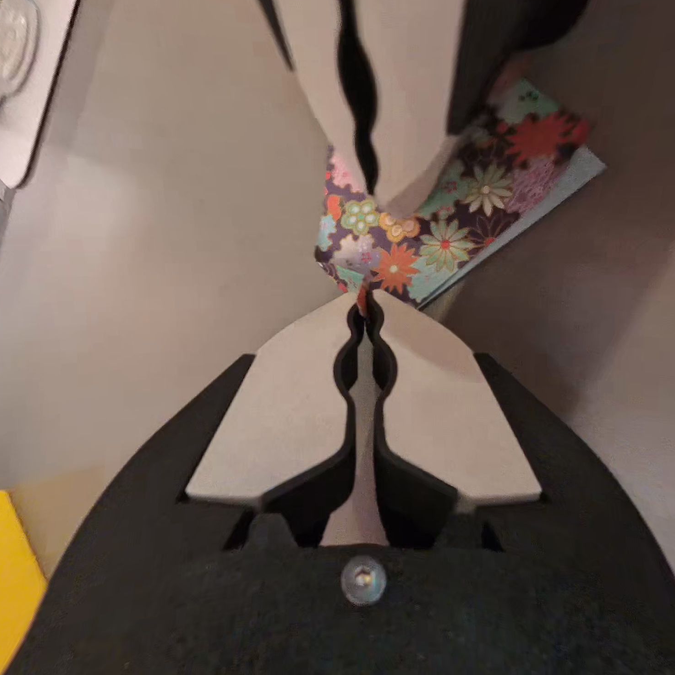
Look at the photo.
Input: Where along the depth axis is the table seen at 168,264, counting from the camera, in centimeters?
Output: 23.5 cm.
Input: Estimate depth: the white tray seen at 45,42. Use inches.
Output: 13.1 in.
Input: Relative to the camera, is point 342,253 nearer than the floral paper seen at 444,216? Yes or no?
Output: No.
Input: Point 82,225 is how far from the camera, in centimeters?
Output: 29.4 cm.
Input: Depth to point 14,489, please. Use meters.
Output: 0.345 m.
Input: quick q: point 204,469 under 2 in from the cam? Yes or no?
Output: No.
